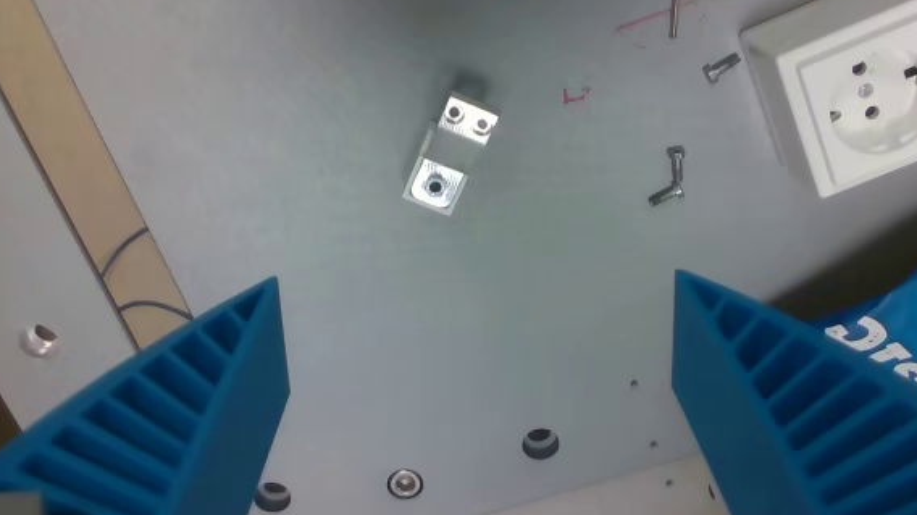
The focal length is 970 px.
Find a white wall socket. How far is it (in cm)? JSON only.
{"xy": [862, 81], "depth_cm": 31.1}
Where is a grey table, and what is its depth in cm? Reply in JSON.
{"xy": [272, 75], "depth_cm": 32.6}
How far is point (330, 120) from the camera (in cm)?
33.4
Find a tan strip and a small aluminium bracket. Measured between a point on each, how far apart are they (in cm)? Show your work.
Tan strip: at (37, 89), depth: about 32.6 cm
Small aluminium bracket: at (451, 150), depth: about 32.7 cm
Gap in the image plane: about 13.8 cm
Depth gap = 32.7 - 32.6 = 0.1 cm
Straight-line distance = sqrt(gap in the image plane^2 + depth gap^2) = sqrt(13.8^2 + 0.1^2) = 13.8 cm
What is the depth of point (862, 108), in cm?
31.4
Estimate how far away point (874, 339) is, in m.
0.335
